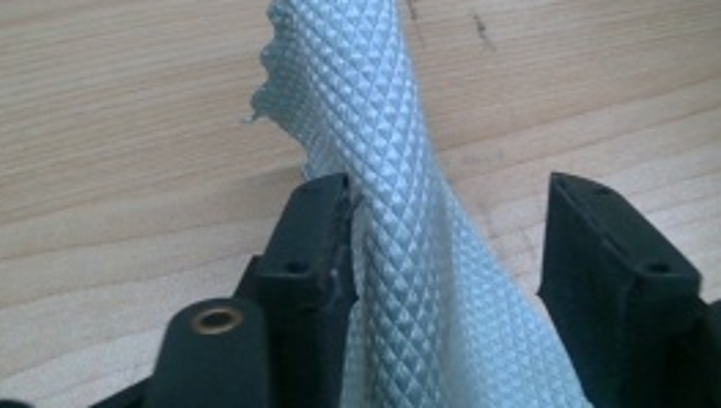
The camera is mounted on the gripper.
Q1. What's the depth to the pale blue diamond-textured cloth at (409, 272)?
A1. Approximately 10 cm.

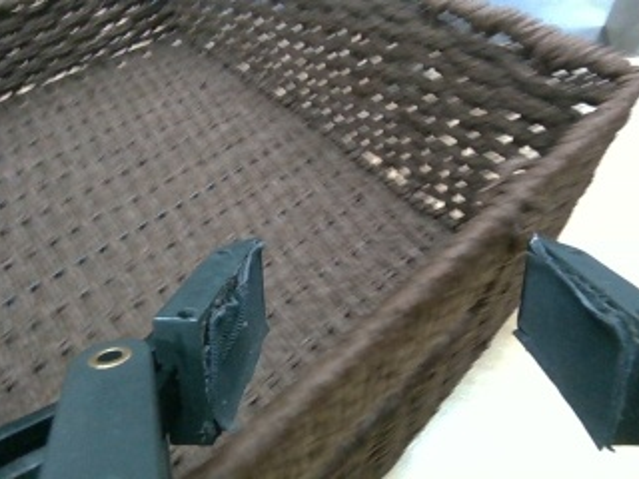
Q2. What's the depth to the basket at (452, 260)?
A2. Approximately 9 cm.

